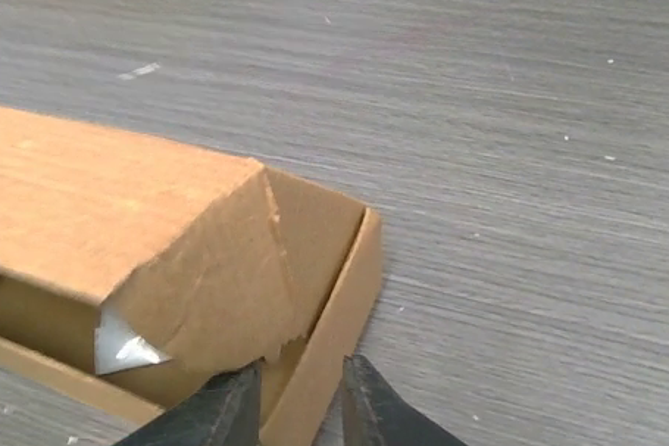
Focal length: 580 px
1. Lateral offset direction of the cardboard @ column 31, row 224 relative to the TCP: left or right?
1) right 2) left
2) left
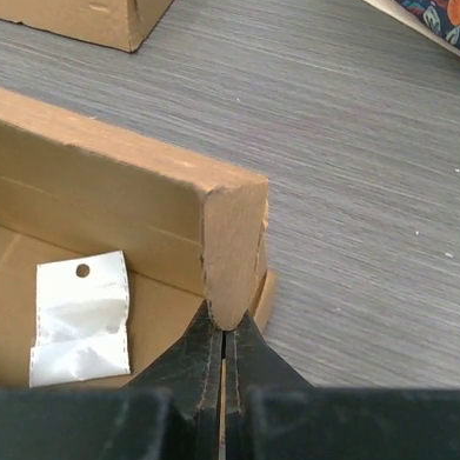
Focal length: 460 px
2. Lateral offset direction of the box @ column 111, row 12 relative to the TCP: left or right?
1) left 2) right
1) left
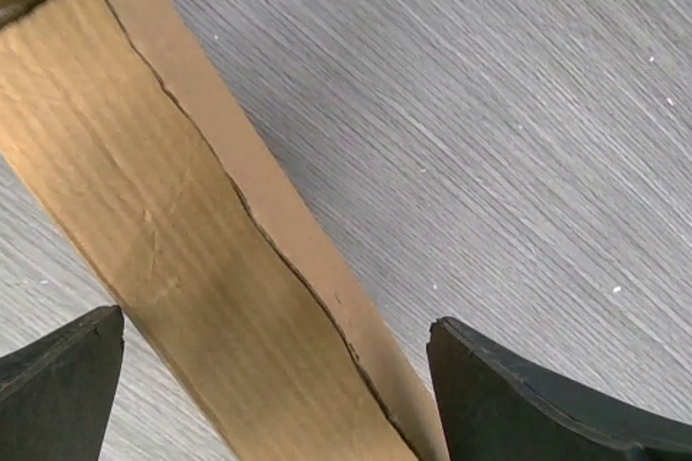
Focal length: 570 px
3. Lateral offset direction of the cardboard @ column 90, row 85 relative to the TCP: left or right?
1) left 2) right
1) left
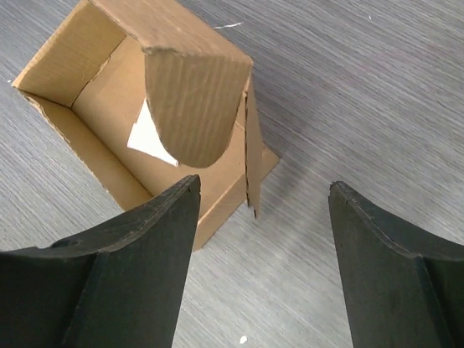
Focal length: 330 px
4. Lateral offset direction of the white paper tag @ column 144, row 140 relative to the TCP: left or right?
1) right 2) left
2) left
